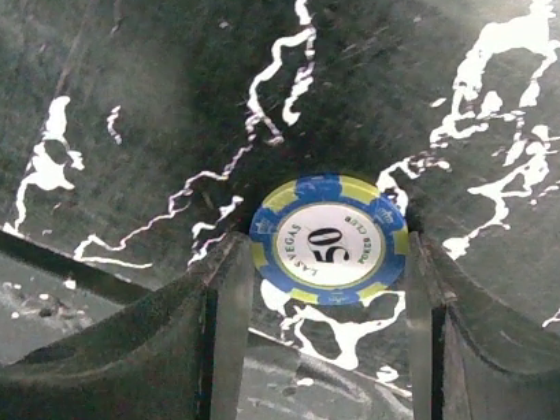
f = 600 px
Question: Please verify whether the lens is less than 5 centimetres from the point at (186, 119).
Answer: no

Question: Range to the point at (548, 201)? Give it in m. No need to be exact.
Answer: The camera is 0.14 metres from the point at (548, 201).

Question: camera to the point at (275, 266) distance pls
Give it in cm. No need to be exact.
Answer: Depth: 15 centimetres.

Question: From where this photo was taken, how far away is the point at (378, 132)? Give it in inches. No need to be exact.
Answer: I'd say 5 inches.

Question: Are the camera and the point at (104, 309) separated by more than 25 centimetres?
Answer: no

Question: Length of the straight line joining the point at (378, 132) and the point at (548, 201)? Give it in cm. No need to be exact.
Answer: That's roughly 5 centimetres.

